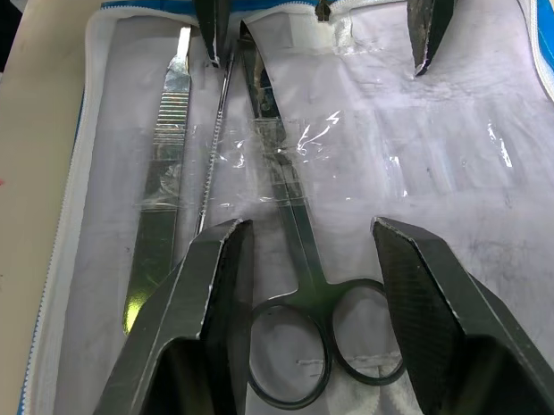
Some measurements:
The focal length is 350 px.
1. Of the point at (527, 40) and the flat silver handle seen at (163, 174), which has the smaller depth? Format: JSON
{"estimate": "flat silver handle seen at (163, 174)"}
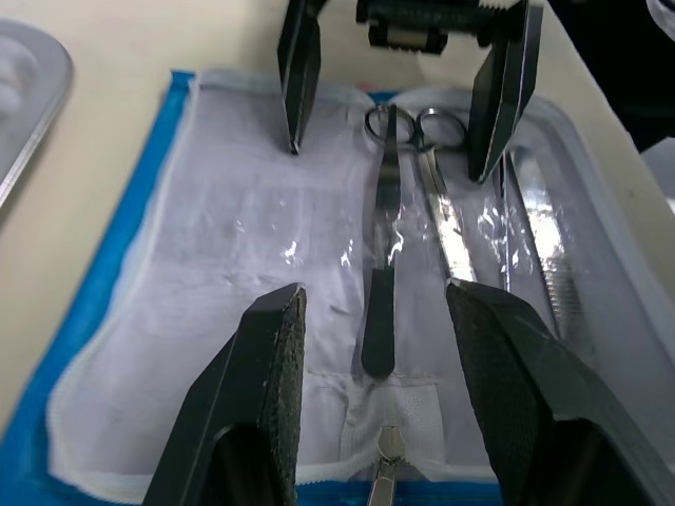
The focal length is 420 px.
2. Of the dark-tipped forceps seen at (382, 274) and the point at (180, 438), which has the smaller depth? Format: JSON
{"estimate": "point at (180, 438)"}
